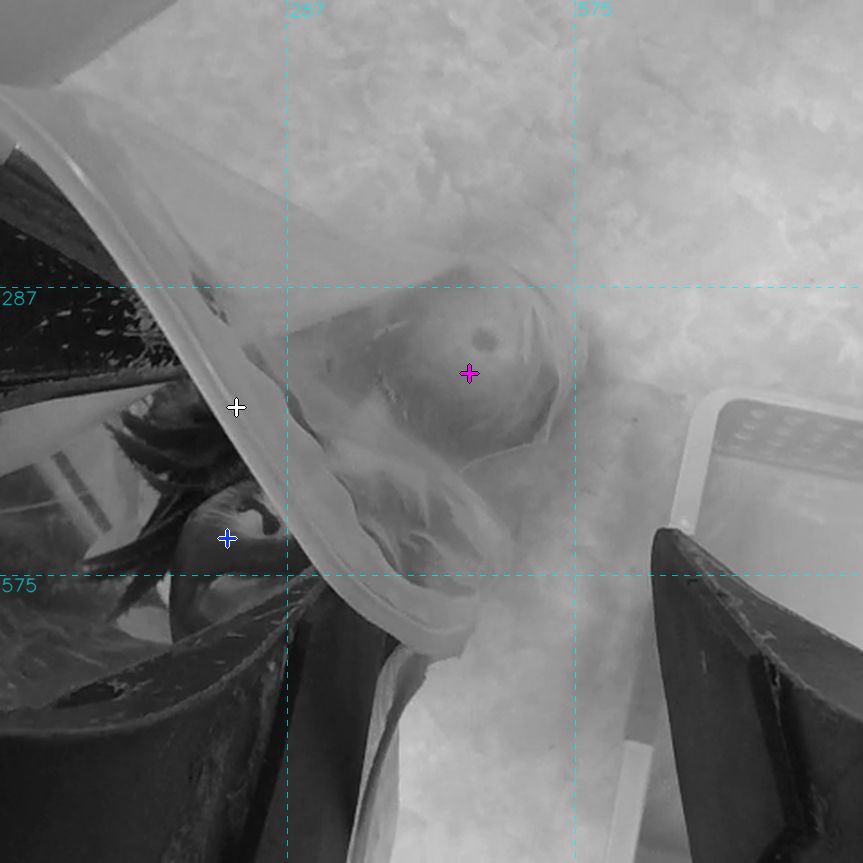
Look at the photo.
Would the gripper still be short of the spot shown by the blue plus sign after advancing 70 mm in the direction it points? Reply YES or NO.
NO.

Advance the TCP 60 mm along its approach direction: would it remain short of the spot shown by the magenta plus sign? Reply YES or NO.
YES.

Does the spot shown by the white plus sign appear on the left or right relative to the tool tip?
left

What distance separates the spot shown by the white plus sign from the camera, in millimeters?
113

